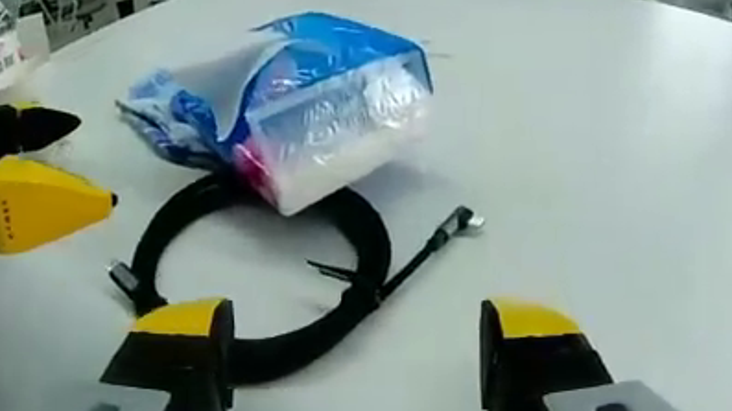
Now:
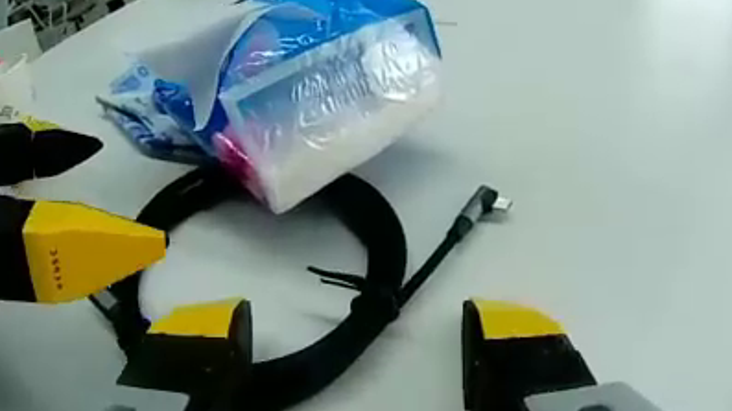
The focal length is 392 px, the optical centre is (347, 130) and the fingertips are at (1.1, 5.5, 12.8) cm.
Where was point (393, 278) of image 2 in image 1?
[377, 275]
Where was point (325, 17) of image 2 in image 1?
[336, 53]
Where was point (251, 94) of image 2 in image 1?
[271, 115]
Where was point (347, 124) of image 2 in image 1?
[348, 145]
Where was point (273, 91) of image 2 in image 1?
[290, 113]
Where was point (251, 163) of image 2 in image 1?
[267, 172]
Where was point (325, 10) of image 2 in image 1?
[336, 47]
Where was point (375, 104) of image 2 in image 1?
[372, 129]
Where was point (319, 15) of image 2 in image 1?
[331, 51]
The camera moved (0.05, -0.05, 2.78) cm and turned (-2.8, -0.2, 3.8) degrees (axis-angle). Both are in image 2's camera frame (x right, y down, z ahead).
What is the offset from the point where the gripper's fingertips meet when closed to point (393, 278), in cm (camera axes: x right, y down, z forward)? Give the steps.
Match in image 1: (377, 275)
Lens distortion: small
Without the rotation = (377, 275) rotated by (2.8, 0.2, -3.8) degrees = (387, 251)
Disparity in y = 251 - 278 = -27 px
Pixels from centre = 251 - 130 = 121 px
Depth = (focal length · move down - pixels from centre · move ahead) / disparity = (392 · (-0.05) - 121 · 2.78) / (-27) = (-19.6 - 336.38) / (-27) = -355.98 / (-27) = 13.2 cm
Right of the camera ≈ 1.6 cm
Down from the camera ≈ 5.3 cm
Offset = (right, down, depth) - fingertips = (1.6, 5.3, 13.2) - (1.1, 5.5, 12.8) = (0.5, -0.2, 0.4) cm
Between the fingers? yes
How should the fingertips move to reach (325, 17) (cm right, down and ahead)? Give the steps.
Match in image 1: (336, 53)
Lens distortion: too large to triangulate
Depth ≈ 16.7 cm
Right of the camera ≈ -1.0 cm
Down from the camera ≈ -5.0 cm
Offset = (right, down, depth) - fingertips = (-1.0, -5.0, 16.7) - (1.1, 5.5, 12.8) = (-2.1, -10.5, 3.9) cm
Between the fingers? no
